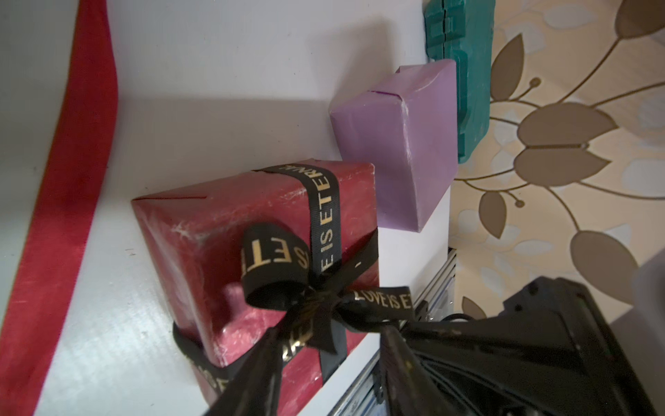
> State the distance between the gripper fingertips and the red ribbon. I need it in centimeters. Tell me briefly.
The fingertips are 14.7 centimeters from the red ribbon.
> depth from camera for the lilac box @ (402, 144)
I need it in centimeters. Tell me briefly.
Estimated at 20.0 centimeters.
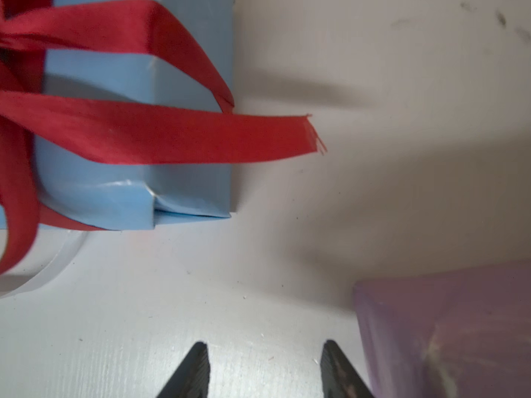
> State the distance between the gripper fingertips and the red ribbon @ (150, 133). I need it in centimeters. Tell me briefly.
The fingertips are 8.5 centimeters from the red ribbon @ (150, 133).
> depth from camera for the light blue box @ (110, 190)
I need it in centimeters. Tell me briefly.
Estimated at 8.8 centimeters.
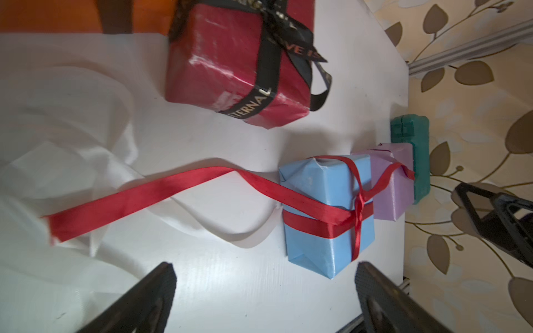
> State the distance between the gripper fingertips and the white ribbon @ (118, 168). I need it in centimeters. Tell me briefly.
The fingertips are 15.2 centimeters from the white ribbon @ (118, 168).
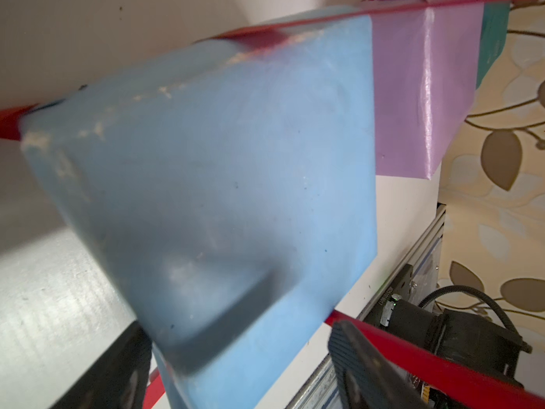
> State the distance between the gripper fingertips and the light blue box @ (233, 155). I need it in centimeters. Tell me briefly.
The fingertips are 6.1 centimeters from the light blue box @ (233, 155).
